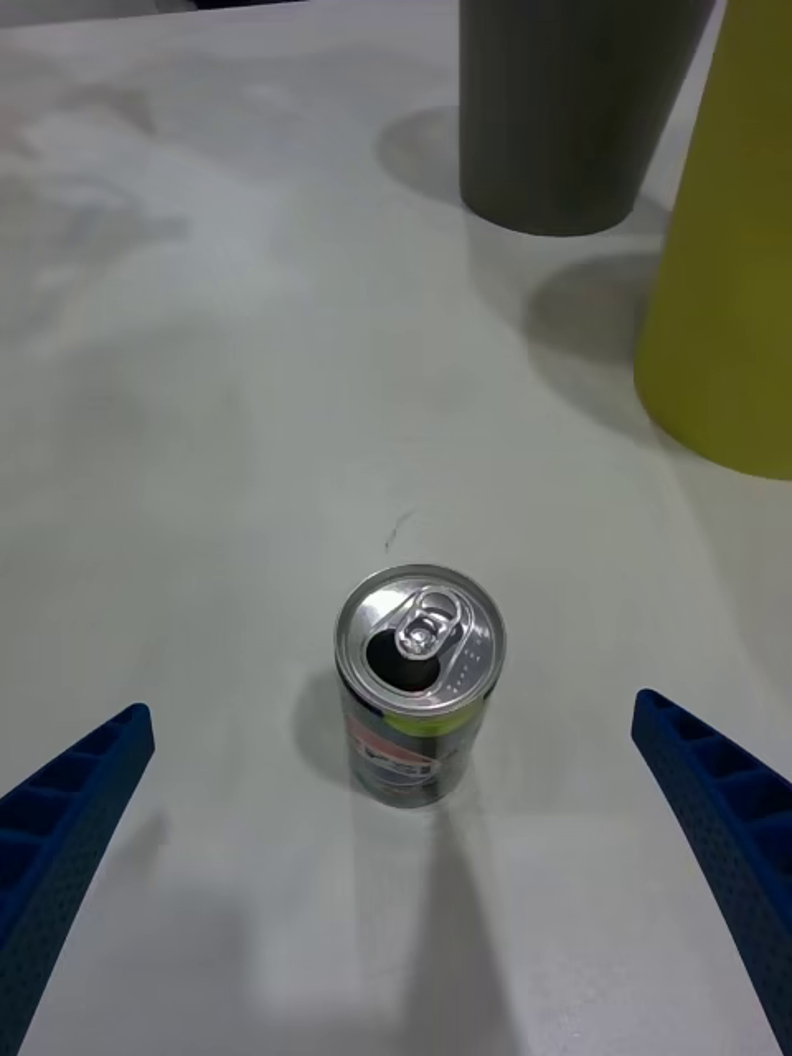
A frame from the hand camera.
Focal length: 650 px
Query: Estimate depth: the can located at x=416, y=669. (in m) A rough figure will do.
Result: 0.19 metres
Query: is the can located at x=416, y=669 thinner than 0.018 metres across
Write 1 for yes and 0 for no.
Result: 0
